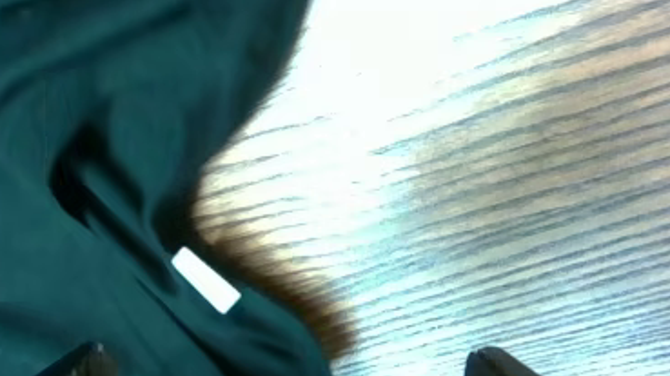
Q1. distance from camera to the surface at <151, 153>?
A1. approximately 9.2 in

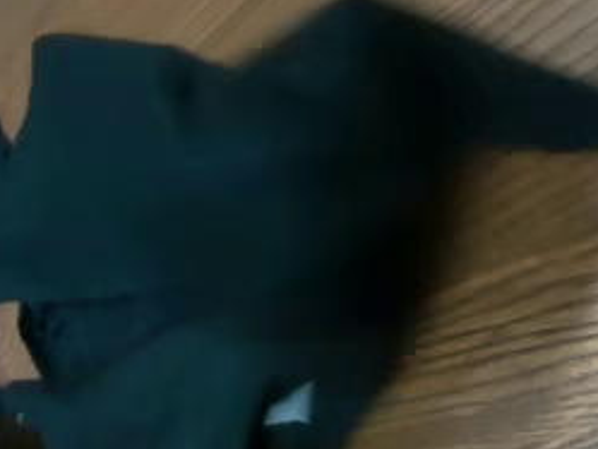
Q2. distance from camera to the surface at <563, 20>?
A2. approximately 12.0 in

